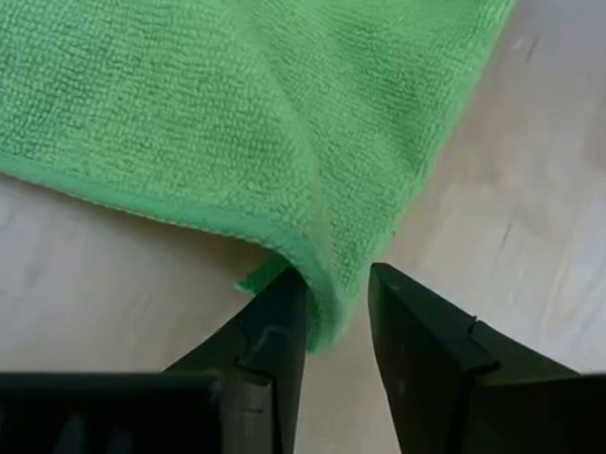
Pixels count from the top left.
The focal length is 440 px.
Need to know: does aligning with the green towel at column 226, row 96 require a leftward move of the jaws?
yes
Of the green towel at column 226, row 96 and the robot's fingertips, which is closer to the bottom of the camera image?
the robot's fingertips
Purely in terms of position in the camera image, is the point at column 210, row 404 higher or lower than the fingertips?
lower
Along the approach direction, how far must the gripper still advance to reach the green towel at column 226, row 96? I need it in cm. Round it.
about 2 cm
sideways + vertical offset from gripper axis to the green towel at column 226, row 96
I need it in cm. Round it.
left: 3 cm; up: 4 cm
